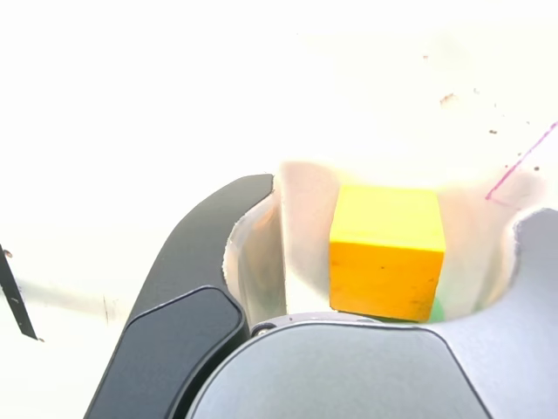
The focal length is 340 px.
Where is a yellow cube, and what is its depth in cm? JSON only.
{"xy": [385, 249], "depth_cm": 12.3}
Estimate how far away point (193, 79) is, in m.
0.148
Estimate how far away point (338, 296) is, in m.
0.140
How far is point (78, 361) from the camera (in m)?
0.365
